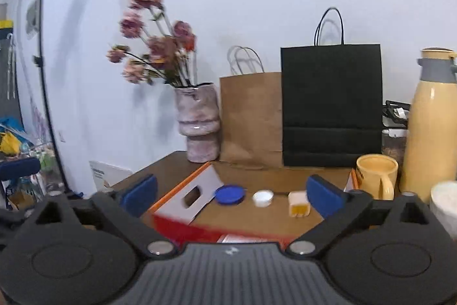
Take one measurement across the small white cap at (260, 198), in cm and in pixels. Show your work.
True size ~ 4.2 cm
Edges: (252, 198), (272, 198)
Size in the image = 272 - 252 = 20 px
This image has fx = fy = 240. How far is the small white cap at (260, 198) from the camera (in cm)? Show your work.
Depth = focal length * true size / size in the image = 240 * 4.2 / 20 = 50.4 cm
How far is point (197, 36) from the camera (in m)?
0.768
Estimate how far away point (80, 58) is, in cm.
111.0
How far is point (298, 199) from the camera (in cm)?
42.8
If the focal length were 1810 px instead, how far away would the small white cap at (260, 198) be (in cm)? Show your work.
Depth = focal length * true size / size in the image = 1810 * 4.2 / 20 = 380.1 cm
